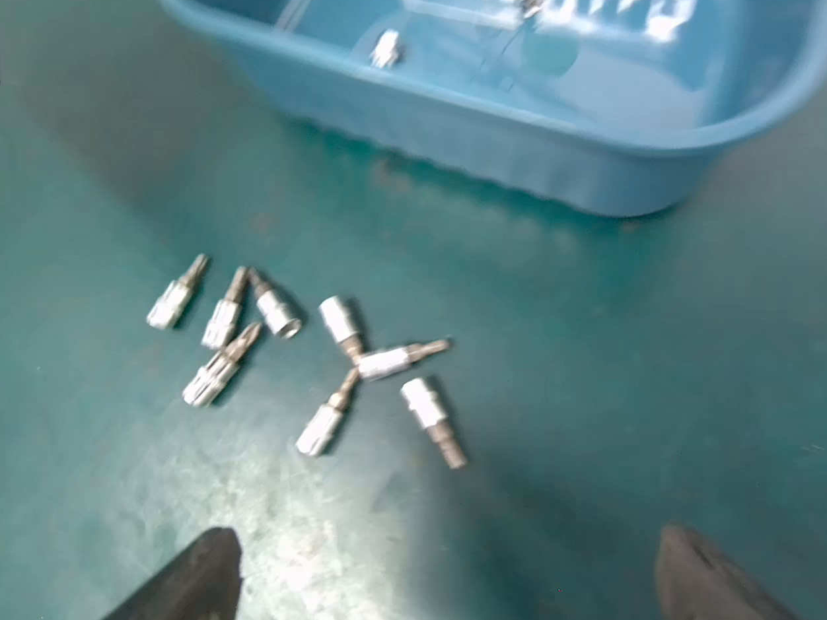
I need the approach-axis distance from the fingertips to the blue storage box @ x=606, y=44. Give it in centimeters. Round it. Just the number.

19

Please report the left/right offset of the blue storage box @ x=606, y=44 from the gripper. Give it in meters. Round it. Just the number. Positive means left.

-0.08

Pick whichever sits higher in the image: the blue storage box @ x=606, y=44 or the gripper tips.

the blue storage box @ x=606, y=44

